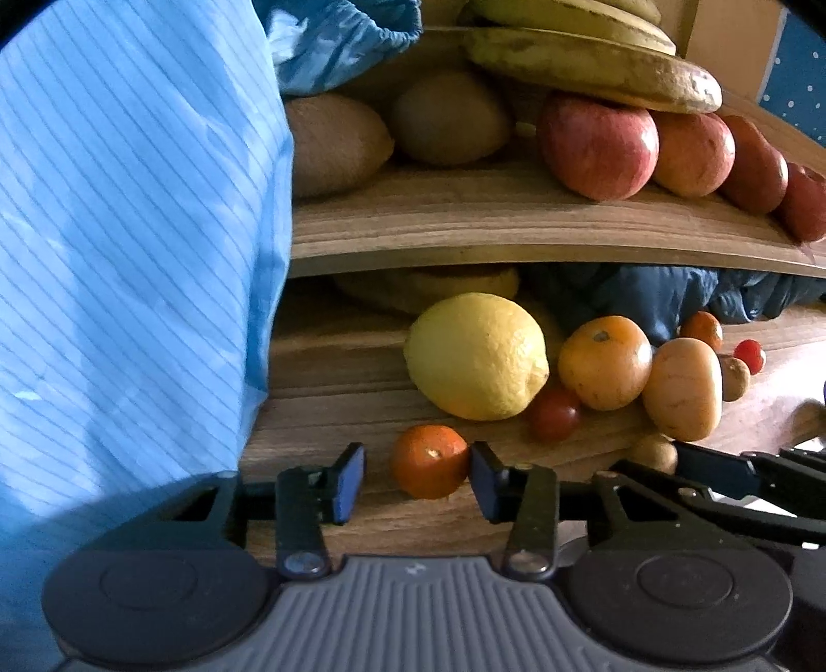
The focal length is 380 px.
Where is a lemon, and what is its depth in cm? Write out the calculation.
Pixel: (474, 351)
Endpoints: (423, 313), (532, 398)
Apparent size = √((532 − 423)² + (398 − 313)²) = 138 px
True size ≈ 5.5 cm
Distance from the camera = focal length × true size / apparent size = 380 × 5.5 / 138 = 15.1 cm
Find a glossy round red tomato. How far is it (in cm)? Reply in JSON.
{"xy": [552, 414], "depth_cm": 15.7}
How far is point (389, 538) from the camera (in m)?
0.14
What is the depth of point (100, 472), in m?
0.09
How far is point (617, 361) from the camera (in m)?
0.15
